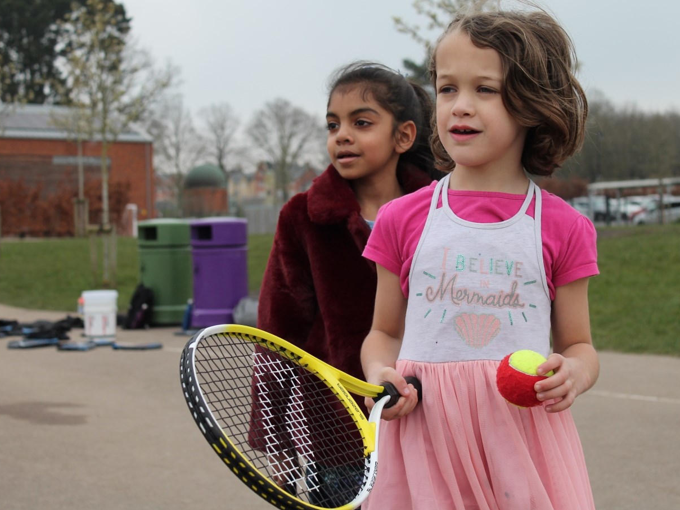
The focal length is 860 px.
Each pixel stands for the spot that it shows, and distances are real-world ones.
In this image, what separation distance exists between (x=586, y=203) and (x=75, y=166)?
81.8 ft

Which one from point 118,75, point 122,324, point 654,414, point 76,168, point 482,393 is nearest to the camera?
point 482,393

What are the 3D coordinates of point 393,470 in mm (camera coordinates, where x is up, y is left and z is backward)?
(-481, -121, -1923)

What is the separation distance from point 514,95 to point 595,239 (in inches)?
15.0

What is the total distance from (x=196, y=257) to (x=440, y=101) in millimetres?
9084

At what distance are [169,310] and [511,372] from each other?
10.2 meters

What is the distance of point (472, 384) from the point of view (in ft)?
6.08

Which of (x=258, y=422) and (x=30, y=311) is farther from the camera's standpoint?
(x=30, y=311)

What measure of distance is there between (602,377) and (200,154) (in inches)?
2009

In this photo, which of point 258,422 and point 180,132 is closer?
point 258,422

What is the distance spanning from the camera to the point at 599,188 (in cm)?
4279

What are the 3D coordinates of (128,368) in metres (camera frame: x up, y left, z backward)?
(-1.10, 2.05, -8.36)

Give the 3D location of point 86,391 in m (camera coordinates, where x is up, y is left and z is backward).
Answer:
(-1.15, 2.15, -7.31)

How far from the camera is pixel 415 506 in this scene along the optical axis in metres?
1.83

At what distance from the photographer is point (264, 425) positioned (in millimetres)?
2020

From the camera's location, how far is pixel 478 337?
6.15 ft

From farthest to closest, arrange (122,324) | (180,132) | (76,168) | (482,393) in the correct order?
(180,132) → (76,168) → (122,324) → (482,393)

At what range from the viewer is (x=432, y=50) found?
2.12m

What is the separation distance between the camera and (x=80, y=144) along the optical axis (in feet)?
103

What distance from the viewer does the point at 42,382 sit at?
25.3ft

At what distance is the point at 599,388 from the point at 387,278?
5607mm

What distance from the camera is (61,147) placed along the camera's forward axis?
43.0 m
